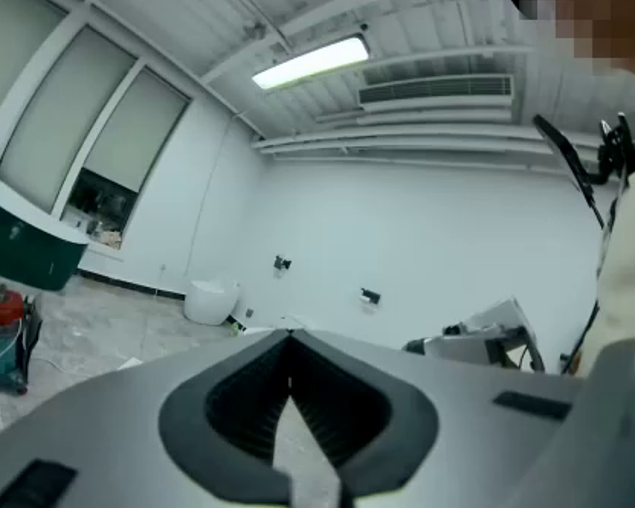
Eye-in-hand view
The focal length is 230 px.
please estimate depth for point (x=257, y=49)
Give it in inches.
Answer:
60.6 in.
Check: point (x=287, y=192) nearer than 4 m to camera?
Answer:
yes
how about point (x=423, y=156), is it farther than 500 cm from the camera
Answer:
no
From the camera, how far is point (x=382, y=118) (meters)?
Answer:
About 1.938 m from the camera.
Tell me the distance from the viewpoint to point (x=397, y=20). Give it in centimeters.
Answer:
That's 117.5 cm.
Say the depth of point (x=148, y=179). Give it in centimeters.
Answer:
219.0 cm, roughly.
